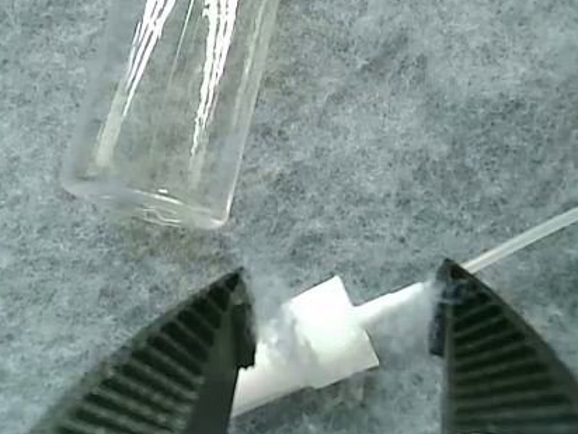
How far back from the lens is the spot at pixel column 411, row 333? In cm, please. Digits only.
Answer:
16.3
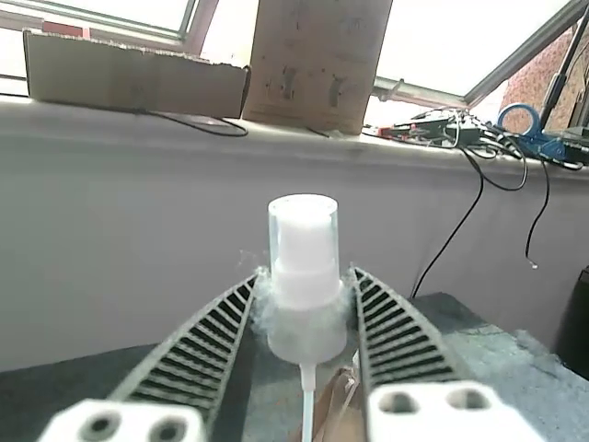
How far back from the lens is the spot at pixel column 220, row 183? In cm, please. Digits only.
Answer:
48.7
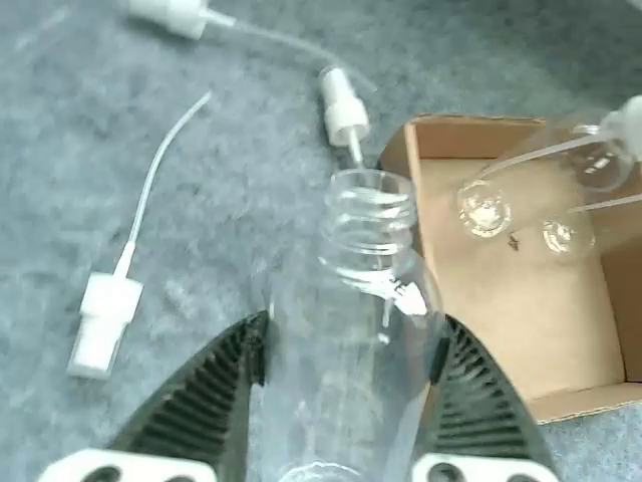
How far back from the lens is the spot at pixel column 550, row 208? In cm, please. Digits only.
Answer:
29.5
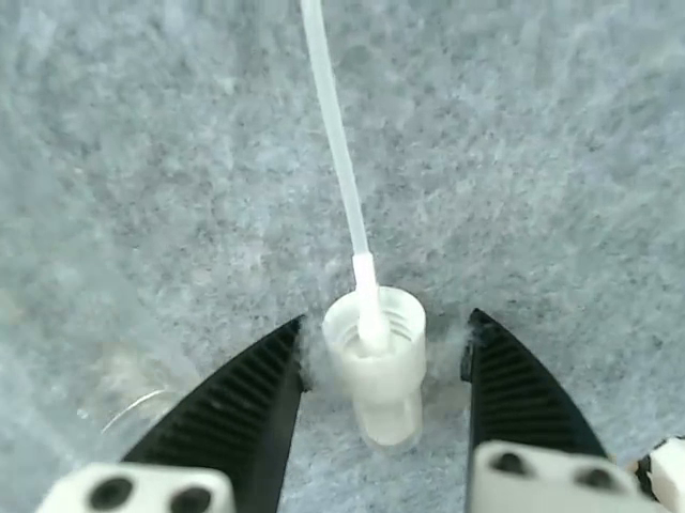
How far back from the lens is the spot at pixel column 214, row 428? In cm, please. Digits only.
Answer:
9.0
